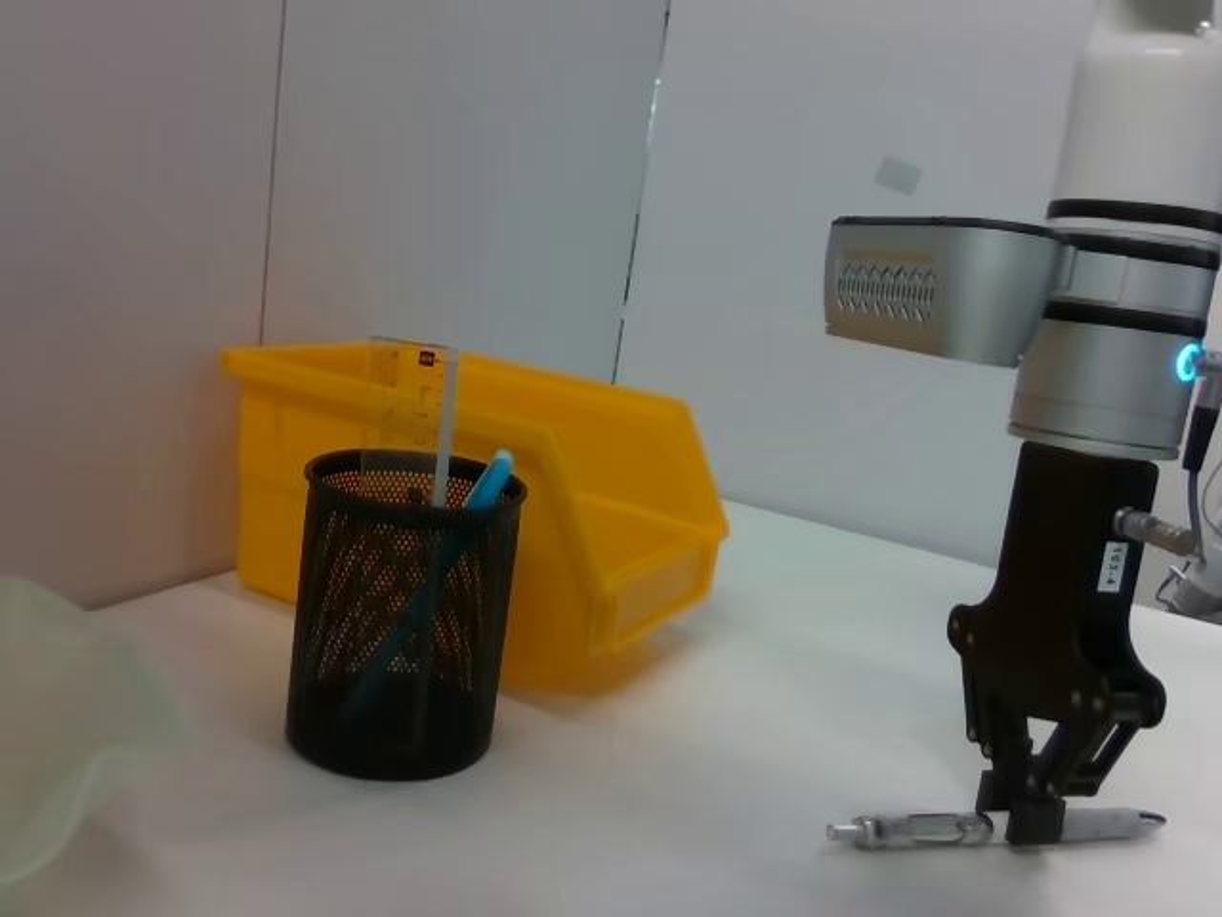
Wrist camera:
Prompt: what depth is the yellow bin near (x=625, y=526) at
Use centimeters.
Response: 60.1 centimeters

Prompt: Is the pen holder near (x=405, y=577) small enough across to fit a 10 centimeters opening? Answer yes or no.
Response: yes

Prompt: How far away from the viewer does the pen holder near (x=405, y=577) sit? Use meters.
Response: 0.406 meters

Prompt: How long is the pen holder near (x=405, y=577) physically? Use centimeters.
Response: 12.1 centimeters

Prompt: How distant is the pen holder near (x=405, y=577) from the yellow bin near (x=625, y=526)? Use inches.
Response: 8.3 inches

